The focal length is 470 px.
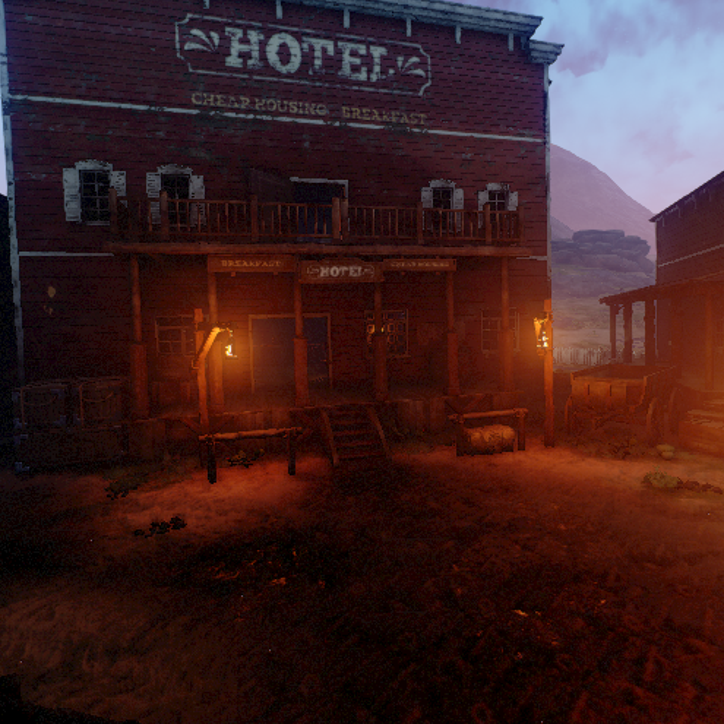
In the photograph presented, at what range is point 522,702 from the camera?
3740 millimetres

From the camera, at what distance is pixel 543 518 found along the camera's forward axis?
7.04 metres

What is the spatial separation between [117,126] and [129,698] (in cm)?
1335

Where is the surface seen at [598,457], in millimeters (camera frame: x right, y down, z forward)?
(5020, 1996, 9848)

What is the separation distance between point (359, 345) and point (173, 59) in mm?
9587

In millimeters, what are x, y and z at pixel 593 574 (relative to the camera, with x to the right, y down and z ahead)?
(2705, 2465, 5503)

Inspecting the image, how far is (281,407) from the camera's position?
1147 centimetres

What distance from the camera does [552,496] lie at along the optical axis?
25.8 feet

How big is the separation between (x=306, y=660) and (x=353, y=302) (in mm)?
11080

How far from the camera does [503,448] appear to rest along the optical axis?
1043cm

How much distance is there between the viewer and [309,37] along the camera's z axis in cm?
1353

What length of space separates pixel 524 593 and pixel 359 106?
45.2 ft

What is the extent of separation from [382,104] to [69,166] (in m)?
9.02

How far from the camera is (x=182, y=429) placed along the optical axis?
36.2 ft

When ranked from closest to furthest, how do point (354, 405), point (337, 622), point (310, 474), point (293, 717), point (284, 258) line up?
point (293, 717), point (337, 622), point (310, 474), point (284, 258), point (354, 405)

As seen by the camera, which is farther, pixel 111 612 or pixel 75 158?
pixel 75 158

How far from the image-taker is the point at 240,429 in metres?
11.1

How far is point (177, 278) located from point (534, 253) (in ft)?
37.8

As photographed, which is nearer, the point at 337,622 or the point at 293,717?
the point at 293,717

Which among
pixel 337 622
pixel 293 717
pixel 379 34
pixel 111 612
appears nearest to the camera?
pixel 293 717

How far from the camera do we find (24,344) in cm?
1248

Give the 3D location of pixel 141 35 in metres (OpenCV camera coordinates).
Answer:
(-5.99, -8.88, 12.50)

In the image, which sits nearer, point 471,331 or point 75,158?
point 75,158
